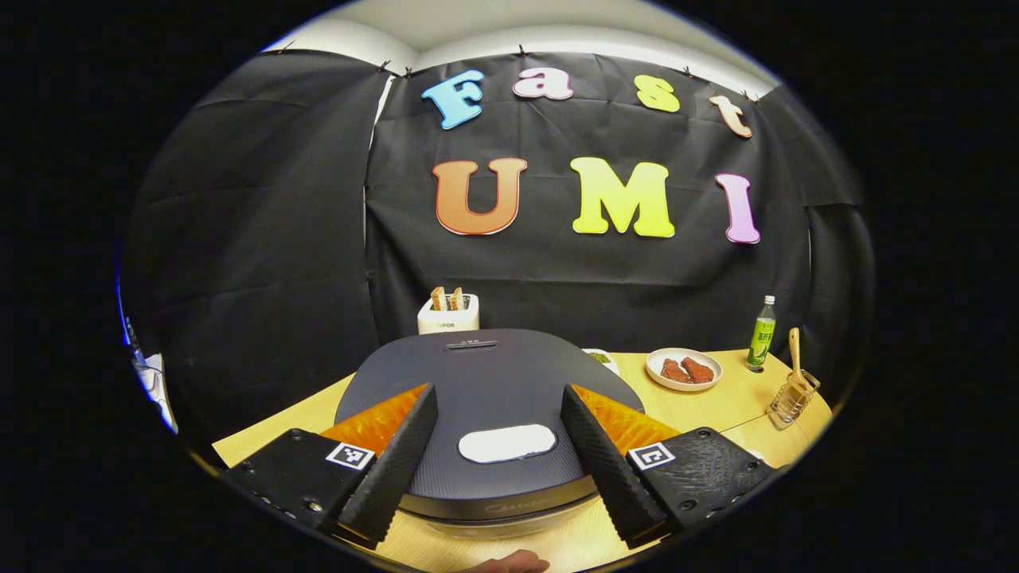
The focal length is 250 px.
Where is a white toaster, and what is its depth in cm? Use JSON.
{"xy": [447, 315], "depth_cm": 48.3}
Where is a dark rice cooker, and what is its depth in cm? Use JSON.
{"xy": [486, 382], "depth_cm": 17.2}
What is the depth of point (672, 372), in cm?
47.3
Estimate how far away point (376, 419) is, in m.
0.092
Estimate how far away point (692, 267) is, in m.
0.696
